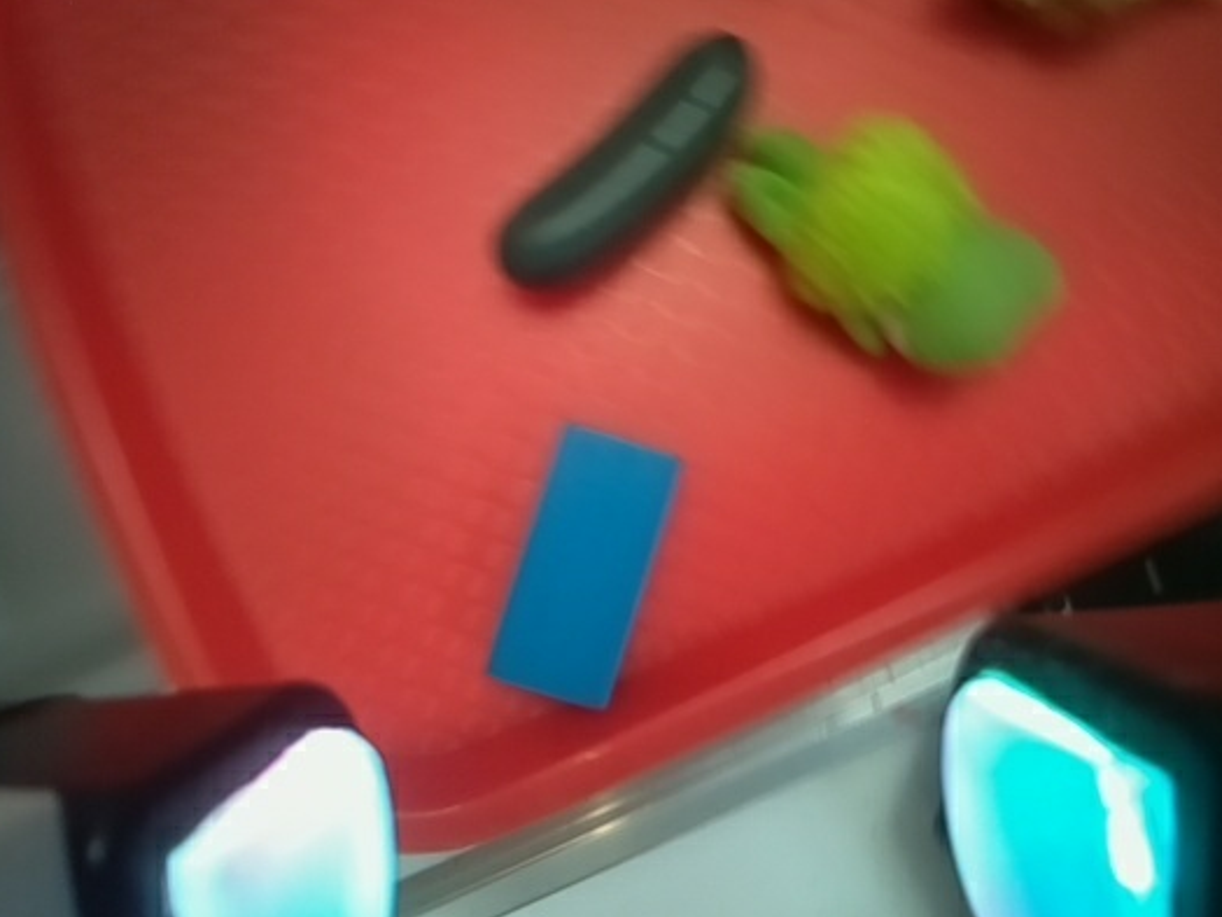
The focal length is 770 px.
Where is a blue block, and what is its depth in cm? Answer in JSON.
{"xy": [609, 493], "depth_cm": 18.5}
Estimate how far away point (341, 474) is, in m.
0.197
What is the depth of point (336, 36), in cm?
19.7
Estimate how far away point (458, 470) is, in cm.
19.8
